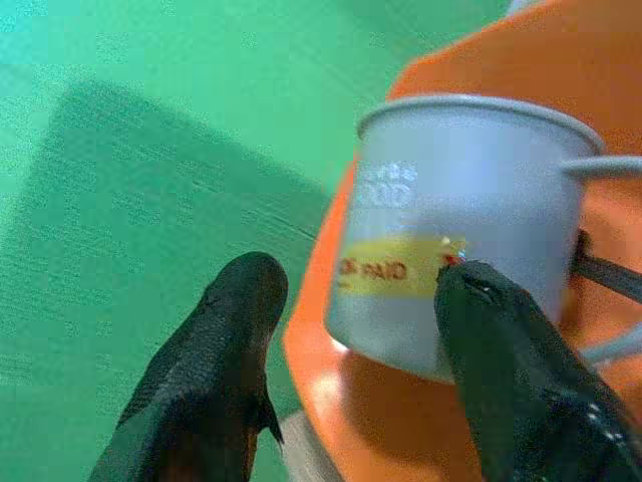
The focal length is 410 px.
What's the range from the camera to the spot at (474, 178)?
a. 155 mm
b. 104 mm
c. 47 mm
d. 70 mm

b

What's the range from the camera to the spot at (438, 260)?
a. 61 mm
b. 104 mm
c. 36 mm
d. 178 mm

b

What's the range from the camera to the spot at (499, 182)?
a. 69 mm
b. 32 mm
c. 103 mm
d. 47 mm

c

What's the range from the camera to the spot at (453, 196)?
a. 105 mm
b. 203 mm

a

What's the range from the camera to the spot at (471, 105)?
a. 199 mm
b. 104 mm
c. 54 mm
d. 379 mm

b

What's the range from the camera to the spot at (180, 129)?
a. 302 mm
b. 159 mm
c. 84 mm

b

